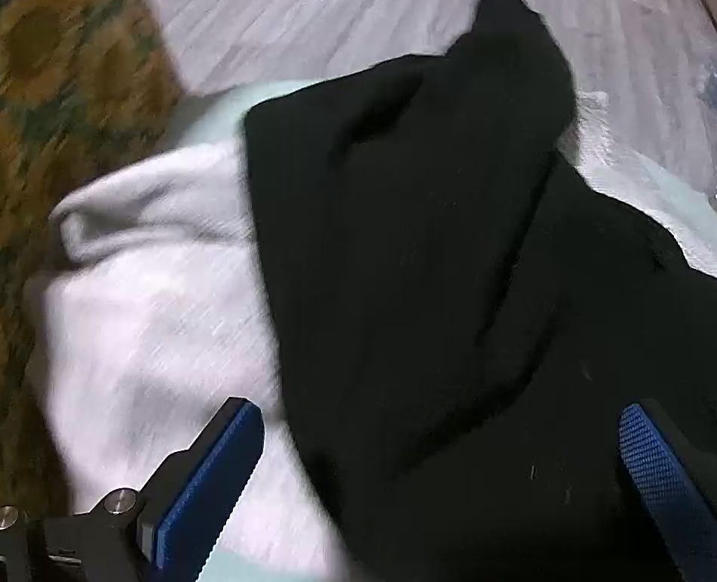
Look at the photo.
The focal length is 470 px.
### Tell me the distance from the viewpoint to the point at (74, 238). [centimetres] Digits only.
21.0

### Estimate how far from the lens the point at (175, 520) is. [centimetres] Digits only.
7.0

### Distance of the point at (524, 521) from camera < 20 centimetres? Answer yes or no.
Yes

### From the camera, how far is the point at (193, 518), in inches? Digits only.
3.0

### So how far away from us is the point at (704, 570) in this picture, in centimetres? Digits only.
5.3

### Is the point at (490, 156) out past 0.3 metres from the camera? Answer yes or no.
No

